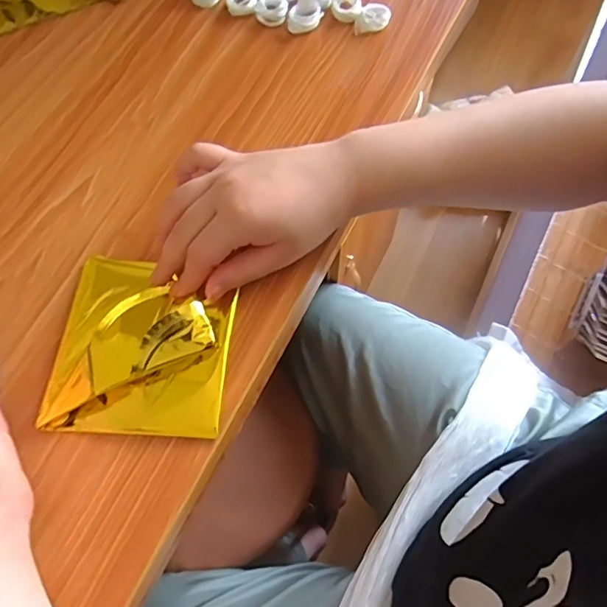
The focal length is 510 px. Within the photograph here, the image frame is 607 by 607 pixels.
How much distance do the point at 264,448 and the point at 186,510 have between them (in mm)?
298

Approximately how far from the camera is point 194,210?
33.1cm

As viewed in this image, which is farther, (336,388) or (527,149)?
(336,388)

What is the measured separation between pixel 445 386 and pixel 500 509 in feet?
0.560

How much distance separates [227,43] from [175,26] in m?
0.054

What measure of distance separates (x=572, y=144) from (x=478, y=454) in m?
0.295

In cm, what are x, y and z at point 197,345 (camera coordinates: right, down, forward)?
(-7.1, 2.8, 33.9)

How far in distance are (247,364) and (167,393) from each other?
0.055m

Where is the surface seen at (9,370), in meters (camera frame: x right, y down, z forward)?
(-0.197, 0.045, 0.339)

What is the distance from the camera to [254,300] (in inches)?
13.95

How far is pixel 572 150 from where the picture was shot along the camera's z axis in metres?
0.364

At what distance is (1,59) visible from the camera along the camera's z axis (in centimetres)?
46.0

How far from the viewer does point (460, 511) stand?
0.446 meters

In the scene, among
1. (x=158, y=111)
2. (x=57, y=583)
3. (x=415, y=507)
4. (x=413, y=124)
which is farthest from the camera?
(x=415, y=507)

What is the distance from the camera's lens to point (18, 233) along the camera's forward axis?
387mm

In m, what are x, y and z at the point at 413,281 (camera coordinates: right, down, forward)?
(0.276, -0.054, 1.268)

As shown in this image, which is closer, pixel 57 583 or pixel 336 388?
pixel 57 583

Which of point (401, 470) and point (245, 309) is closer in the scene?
point (245, 309)

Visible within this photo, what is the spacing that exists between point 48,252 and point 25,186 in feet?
0.212

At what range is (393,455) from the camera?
21.21 inches

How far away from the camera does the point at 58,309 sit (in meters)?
0.365

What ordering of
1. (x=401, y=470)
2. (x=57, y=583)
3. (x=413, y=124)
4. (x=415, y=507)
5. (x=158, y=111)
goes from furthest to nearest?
(x=401, y=470)
(x=415, y=507)
(x=158, y=111)
(x=413, y=124)
(x=57, y=583)

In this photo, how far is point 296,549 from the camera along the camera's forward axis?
0.795 metres
